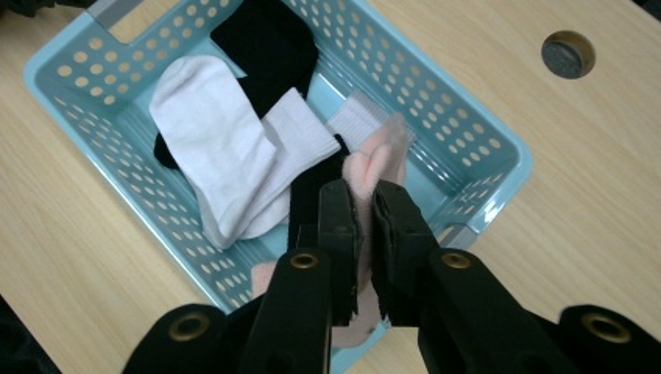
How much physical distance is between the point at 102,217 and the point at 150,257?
0.191ft

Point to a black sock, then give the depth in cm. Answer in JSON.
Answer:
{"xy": [261, 47], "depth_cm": 30.9}

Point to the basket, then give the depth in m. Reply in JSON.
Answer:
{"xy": [94, 109], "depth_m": 0.283}

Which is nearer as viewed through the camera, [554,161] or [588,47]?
[554,161]

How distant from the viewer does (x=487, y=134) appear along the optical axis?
0.761 ft

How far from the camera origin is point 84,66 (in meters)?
0.26

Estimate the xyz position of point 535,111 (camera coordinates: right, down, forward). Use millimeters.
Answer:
(187, -68, 306)

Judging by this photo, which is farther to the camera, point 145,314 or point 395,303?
point 145,314

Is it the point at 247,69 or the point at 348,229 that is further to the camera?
the point at 247,69

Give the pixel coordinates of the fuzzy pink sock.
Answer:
[374,162]

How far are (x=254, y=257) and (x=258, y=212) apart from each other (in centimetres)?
4.1

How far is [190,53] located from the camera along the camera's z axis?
1.041ft

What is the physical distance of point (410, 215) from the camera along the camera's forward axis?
0.275 ft

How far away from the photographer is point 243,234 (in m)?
0.28

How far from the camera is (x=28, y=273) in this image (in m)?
0.29

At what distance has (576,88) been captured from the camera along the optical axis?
0.31m

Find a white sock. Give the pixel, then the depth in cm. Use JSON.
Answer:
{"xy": [222, 156], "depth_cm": 28.2}

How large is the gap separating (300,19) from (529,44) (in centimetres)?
21.5

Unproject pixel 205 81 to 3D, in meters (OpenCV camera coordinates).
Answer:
(-0.114, -0.096, 0.309)

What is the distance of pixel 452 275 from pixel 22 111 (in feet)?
1.34

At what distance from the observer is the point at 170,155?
29.3cm
